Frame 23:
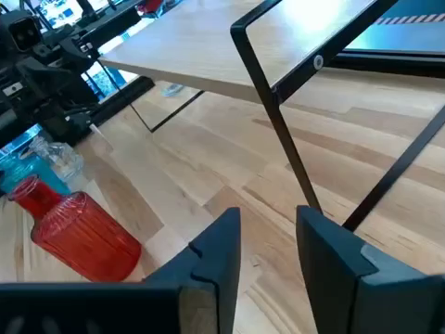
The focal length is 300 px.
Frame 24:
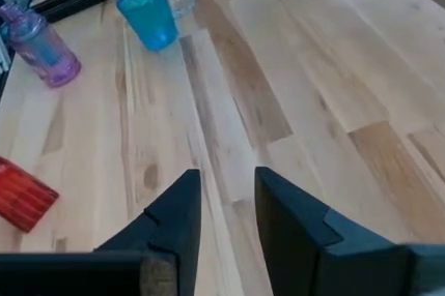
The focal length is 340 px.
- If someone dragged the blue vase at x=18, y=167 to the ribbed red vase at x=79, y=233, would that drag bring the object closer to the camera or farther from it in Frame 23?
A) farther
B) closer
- B
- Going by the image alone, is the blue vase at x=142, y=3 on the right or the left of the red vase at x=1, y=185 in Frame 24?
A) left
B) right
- B
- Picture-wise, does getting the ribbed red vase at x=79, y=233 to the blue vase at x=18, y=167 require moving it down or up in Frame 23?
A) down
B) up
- B
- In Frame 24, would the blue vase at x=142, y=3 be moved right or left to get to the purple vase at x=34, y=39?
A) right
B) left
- B
